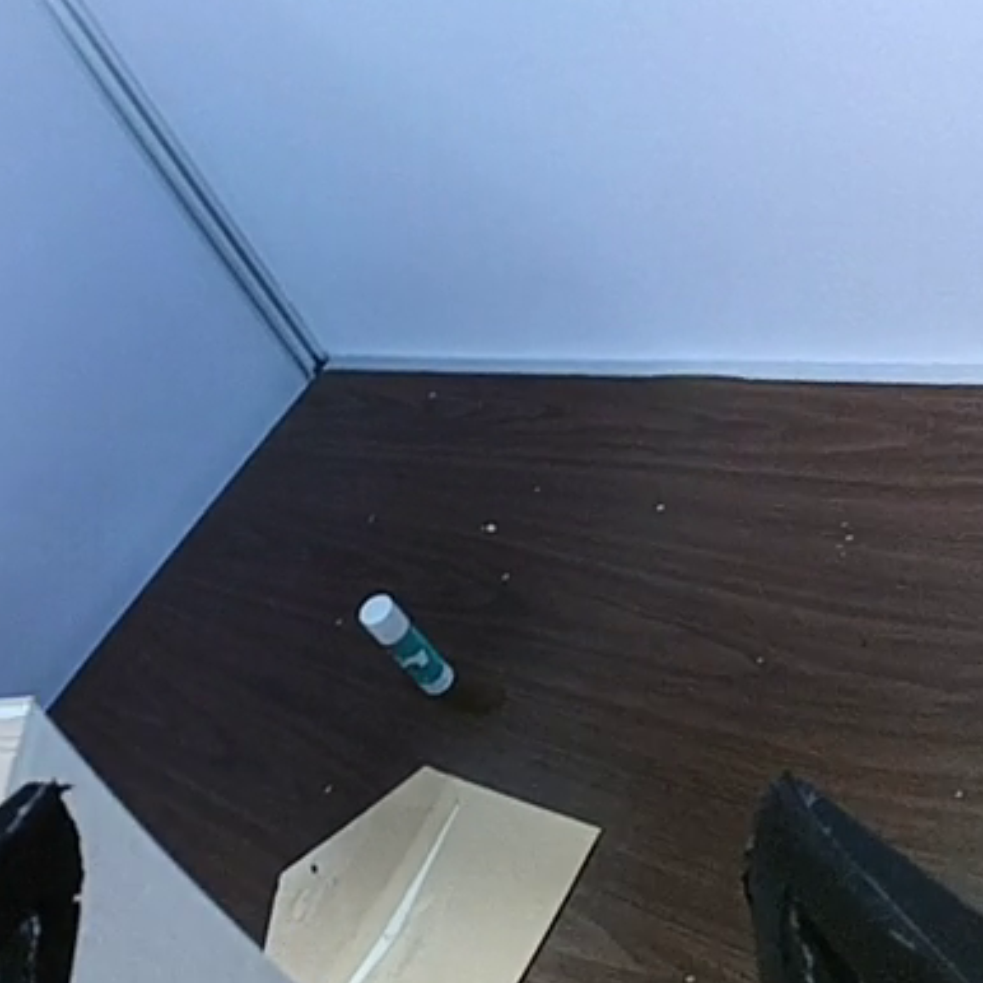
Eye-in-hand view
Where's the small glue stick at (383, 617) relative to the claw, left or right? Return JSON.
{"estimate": "left"}
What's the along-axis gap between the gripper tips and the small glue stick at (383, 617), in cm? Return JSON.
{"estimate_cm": 36.2}
